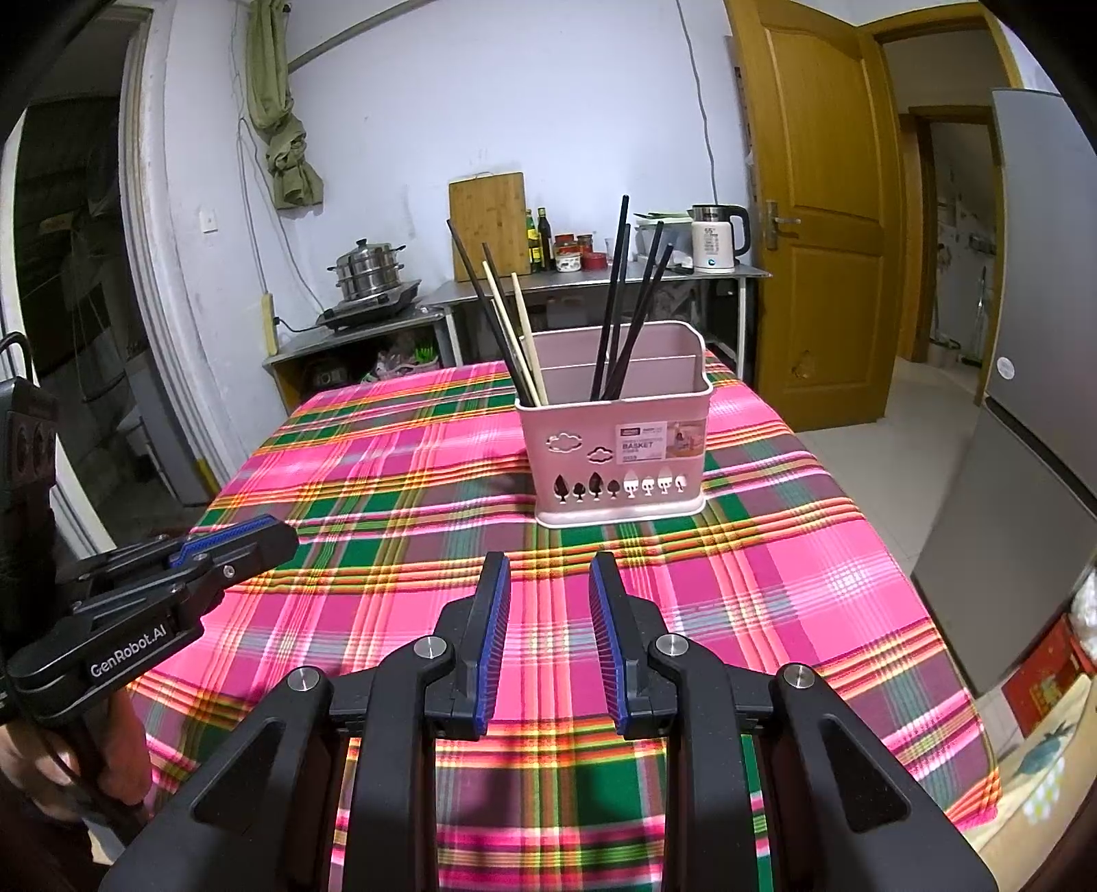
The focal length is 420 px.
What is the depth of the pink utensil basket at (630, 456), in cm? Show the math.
True size ≈ 13.9 cm
Opposite edges: (523, 432), (708, 415)
Size in pixels = √((708 - 523)² + (432 - 415)²) = 186 px
Distance = focal length · true size / size in pixels = 420 · 13.9 / 186 = 31.4 cm
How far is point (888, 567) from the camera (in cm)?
24.6
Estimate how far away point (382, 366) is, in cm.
142.8
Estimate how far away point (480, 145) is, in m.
1.363
